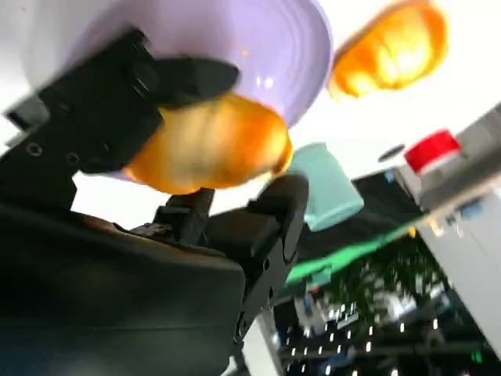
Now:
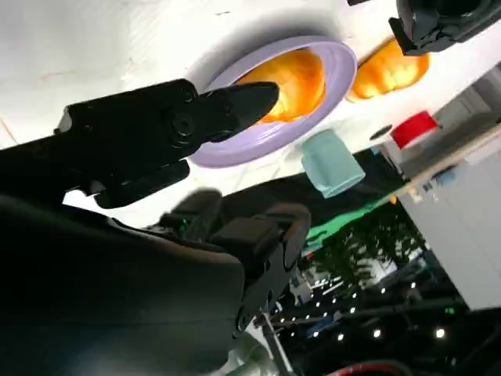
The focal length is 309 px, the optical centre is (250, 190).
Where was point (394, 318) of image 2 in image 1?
[413, 360]
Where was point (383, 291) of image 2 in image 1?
[401, 329]
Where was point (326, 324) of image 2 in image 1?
[339, 361]
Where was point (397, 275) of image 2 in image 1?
[417, 313]
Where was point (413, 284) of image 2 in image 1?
[435, 324]
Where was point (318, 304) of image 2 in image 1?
[331, 338]
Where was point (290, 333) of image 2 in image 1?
[301, 367]
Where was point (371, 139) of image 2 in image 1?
[379, 160]
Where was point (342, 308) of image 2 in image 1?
[357, 343]
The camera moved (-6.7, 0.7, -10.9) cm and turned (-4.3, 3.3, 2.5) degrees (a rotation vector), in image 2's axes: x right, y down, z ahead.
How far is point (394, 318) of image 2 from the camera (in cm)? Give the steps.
Same point in image 1: (413, 360)
Lens distortion: small
Corrected for the turn = (413, 360) rotated by (4.3, -3.3, -2.5) degrees = (392, 320)
Parallax in x = 392 − 394 = -2 px, too small to triangulate
Depth ≈ 473.2 cm
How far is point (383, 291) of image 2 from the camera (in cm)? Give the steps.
Same point in image 1: (401, 329)
Lens distortion: small
Corrected for the turn = (401, 329) rotated by (4.3, -3.3, -2.5) degrees = (381, 293)
Parallax in x = 381 − 383 = -2 px, too small to triangulate
Depth ≈ 467.8 cm
